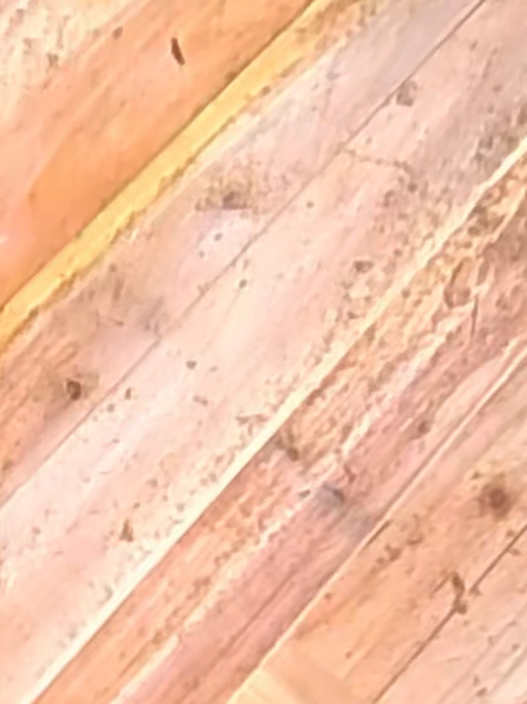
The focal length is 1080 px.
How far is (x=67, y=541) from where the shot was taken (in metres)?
0.366

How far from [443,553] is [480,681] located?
55 mm

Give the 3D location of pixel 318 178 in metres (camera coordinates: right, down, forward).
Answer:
(0.021, -0.065, 0.429)

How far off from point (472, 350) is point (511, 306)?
25 millimetres

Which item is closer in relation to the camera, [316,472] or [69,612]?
[69,612]

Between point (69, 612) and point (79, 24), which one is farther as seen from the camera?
point (79, 24)

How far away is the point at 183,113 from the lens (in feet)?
1.447

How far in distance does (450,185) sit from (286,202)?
0.064m

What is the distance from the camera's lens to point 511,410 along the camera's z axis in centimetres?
47.6

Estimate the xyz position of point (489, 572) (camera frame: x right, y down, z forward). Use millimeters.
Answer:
(95, 92, 448)

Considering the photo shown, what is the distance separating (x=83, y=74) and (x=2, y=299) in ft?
0.332

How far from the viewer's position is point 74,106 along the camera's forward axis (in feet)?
1.444

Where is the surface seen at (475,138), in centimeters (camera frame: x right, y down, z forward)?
(8.2, -8.1, 43.9)

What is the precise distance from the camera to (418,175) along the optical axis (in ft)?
1.415

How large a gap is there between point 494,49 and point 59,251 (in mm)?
194

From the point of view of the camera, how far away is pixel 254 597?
380 millimetres

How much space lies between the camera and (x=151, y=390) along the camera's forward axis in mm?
391

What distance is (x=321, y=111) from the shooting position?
0.441m

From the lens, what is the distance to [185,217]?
0.419 m

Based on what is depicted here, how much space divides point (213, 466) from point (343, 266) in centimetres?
9.2

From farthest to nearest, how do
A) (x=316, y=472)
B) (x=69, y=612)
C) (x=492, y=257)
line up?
1. (x=492, y=257)
2. (x=316, y=472)
3. (x=69, y=612)

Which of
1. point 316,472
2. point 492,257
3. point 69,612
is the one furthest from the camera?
point 492,257

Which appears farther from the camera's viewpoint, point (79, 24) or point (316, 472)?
point (79, 24)
